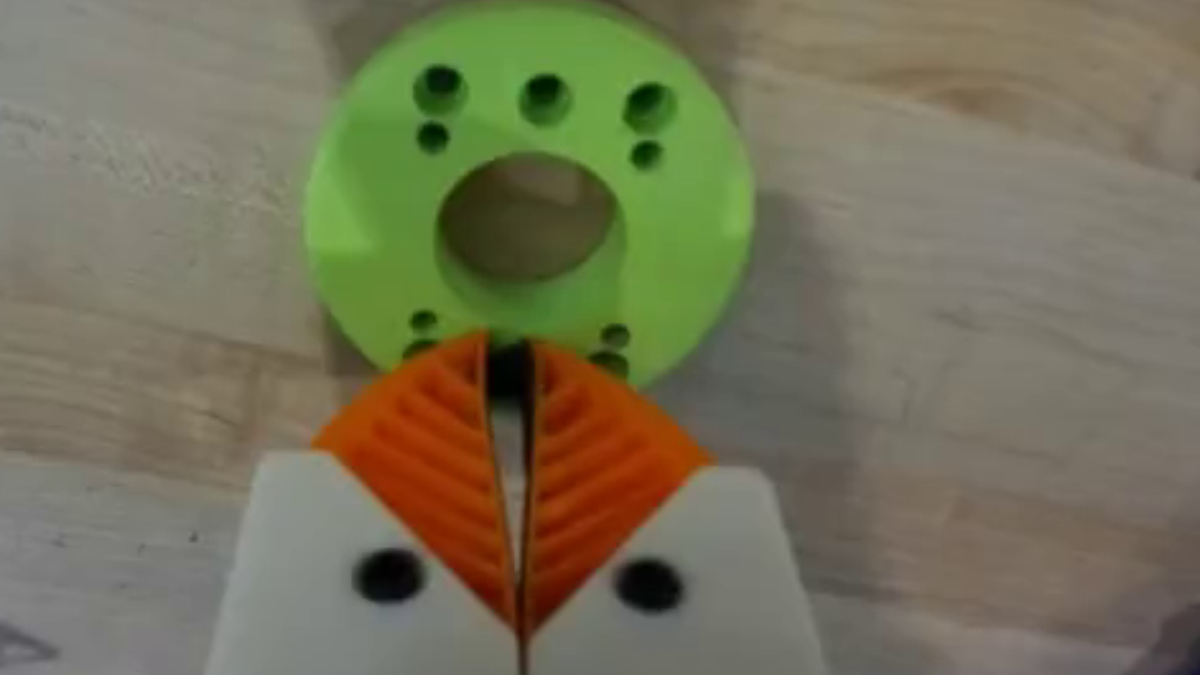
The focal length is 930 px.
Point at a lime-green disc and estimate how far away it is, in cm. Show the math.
Location: (531, 72)
Edge pixels: (313, 168), (753, 199)
Apparent size = √((753 - 313)² + (199 - 168)²) = 441 px
Actual size ≈ 8.5 cm
Depth = focal length × actual size / apparent size = 930 × 8.5 / 441 = 17.9 cm
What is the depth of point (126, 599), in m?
0.258
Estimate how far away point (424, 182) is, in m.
0.177
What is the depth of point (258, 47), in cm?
18.2
